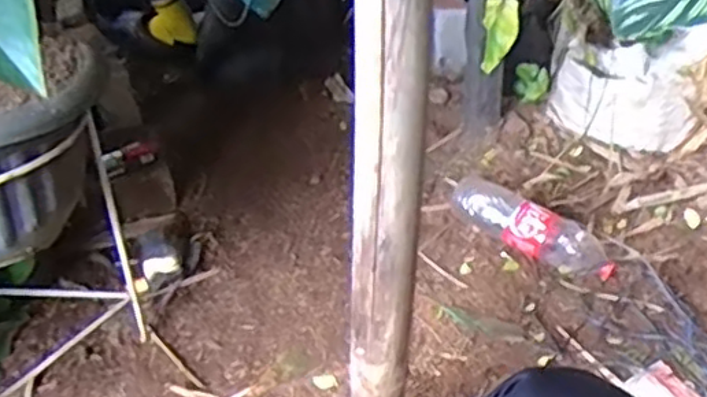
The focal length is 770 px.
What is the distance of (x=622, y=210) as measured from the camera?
149.1cm

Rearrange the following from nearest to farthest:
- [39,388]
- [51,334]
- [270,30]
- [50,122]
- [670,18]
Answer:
[670,18], [50,122], [39,388], [51,334], [270,30]

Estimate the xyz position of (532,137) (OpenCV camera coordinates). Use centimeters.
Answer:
(40.5, -13.8, 172.2)

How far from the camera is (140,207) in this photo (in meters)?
1.384

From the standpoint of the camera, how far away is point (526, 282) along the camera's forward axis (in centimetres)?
131.8

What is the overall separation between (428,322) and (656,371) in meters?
0.358

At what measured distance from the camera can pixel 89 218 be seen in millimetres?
1341

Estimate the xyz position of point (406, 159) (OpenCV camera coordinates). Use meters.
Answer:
(0.047, -0.034, 0.679)

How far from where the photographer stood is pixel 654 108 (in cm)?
159.8

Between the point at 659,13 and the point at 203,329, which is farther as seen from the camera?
the point at 203,329

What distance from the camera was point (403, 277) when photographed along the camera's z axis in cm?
75.5

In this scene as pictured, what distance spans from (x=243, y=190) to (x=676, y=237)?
0.845m

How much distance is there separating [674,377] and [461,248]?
460 mm

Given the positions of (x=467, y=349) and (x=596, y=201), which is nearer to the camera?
(x=467, y=349)

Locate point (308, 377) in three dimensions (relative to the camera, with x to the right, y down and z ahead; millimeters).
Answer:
(-66, 267, 1138)

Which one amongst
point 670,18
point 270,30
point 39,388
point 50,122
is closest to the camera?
point 670,18

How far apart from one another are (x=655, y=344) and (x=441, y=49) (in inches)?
42.26

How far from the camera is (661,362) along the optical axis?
1.125 m

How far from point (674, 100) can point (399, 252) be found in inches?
43.90

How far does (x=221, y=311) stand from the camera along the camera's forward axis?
1.262 meters

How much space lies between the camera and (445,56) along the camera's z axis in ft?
6.641

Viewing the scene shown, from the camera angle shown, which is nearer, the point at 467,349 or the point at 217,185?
the point at 467,349

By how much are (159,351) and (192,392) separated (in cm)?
9.4
